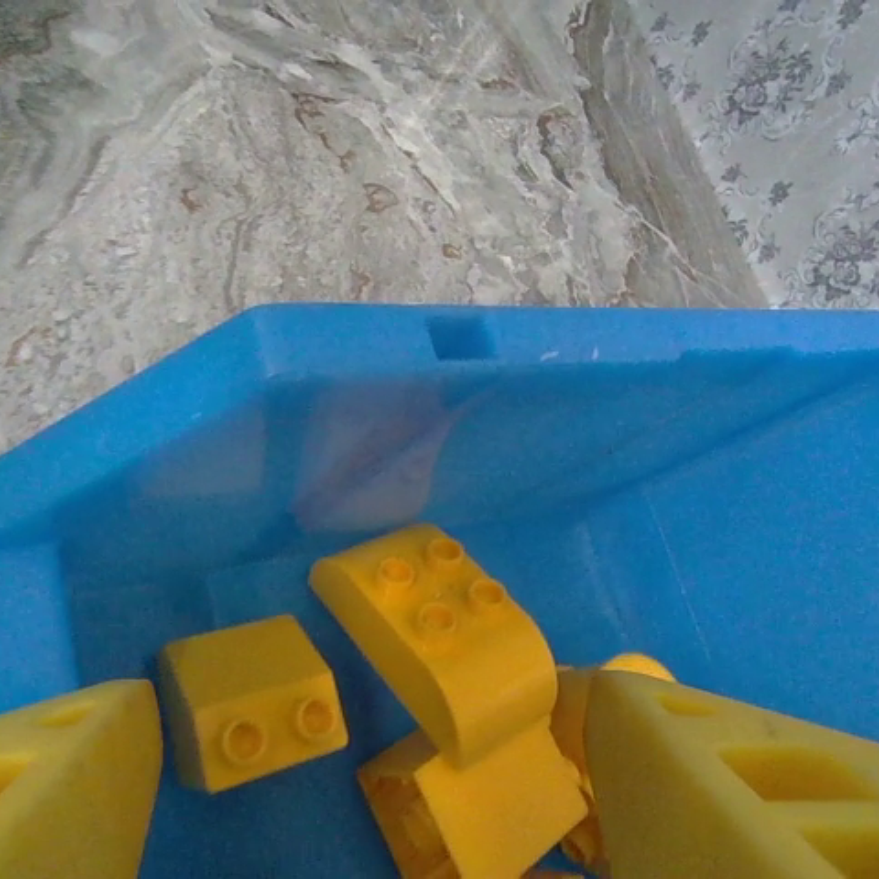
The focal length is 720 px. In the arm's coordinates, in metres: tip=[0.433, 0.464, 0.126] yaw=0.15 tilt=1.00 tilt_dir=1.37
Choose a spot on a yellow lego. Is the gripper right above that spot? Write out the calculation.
Yellow lego: at (248, 691)
Where the gripper would land: (241, 743)
Error right in the image ≈ 0.001 m
Error up in the image ≈ 0.010 m
Image right, in the arm's axes = (cos(yaw), sin(yaw)) = (cos(0.15), sin(0.15)) = (0.989, 0.149)
Image up, in the arm's axes = (-sin(yaw), cos(yaw)) = (-0.149, 0.989)
Move = error right × image right + error up × image up = 0.001 × (0.989, 0.149) + 0.010 × (-0.149, 0.989) = (-0.001, 0.010) m
Goal = tip + move = (0.433, 0.464) + (-0.001, 0.010) = (0.432, 0.474) m
Length of the move = √((-0.001)² + 0.010²) = 0.010 m
Lined up (within 0.02 m)? 0.010 < 0.02, so yes
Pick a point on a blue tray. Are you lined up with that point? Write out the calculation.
Blue tray: at (704, 489)
Where the gripper would land: (241, 743)
Error right in the image ≈ 0.159 m
Error up in the image ≈ 0.083 m
Image right, in the arm's axes = (cos(yaw), sin(yaw)) = (cos(0.15), sin(0.15)) = (0.989, 0.149)
Image up, in the arm's axes = (-sin(yaw), cos(yaw)) = (-0.149, 0.989)
Move = error right × image right + error up × image up = 0.159 × (0.989, 0.149) + 0.083 × (-0.149, 0.989) = (0.145, 0.106) m
Goal = tip + move = (0.433, 0.464) + (0.145, 0.106) = (0.578, 0.570) m
Length of the move = √(0.145² + 0.106²) = 0.180 m
Lined up (within 0.02 m)? 0.180 ≥ 0.02, so no
